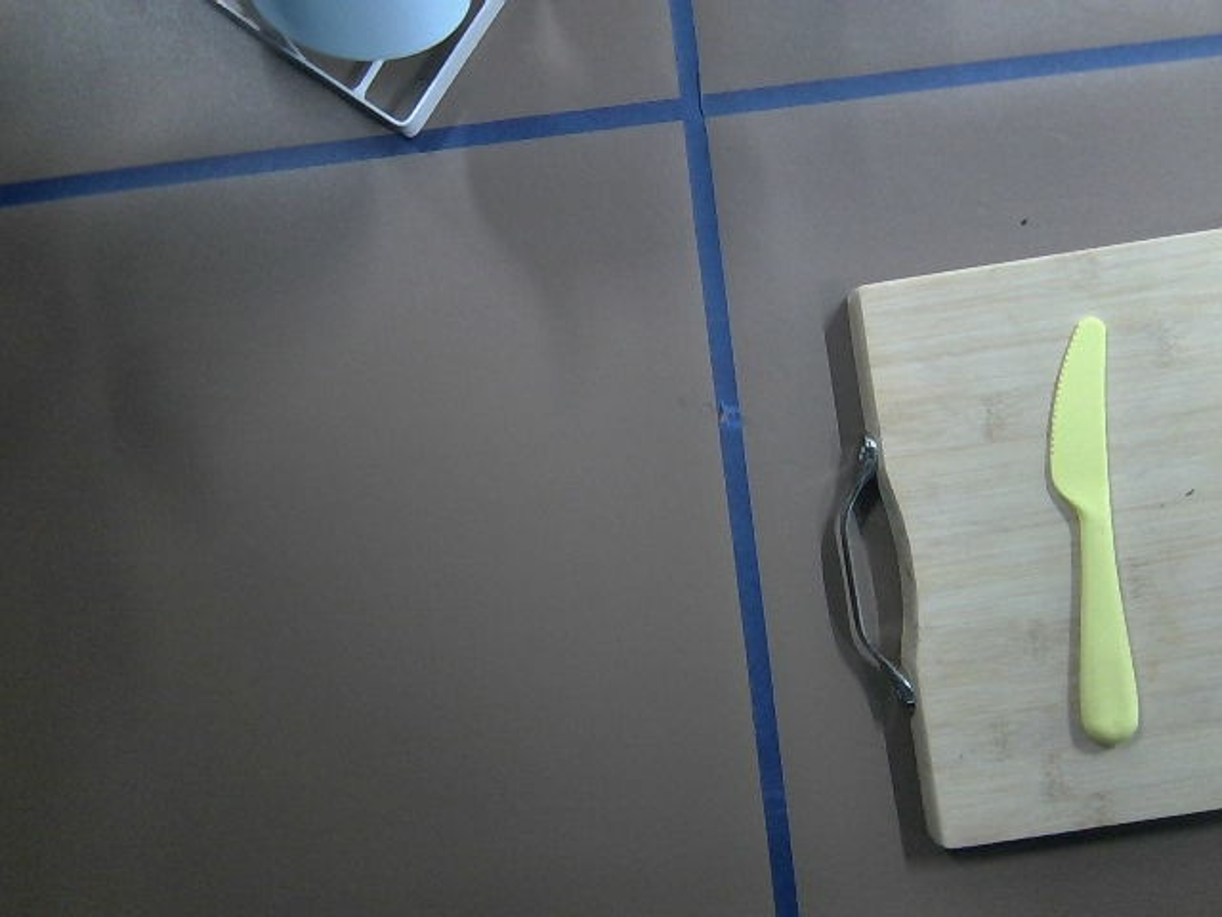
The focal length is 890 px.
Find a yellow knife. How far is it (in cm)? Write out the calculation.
Position in the image: (1079, 405)
Endpoints: (1073, 336), (1107, 743)
Apparent size = √((1107 - 1073)² + (743 - 336)²) = 408 px
True size ≈ 16.9 cm
Distance = focal length × true size / apparent size = 890 × 16.9 / 408 = 36.9 cm
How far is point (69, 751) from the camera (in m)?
0.388
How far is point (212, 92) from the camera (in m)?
0.393
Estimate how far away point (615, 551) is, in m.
0.387
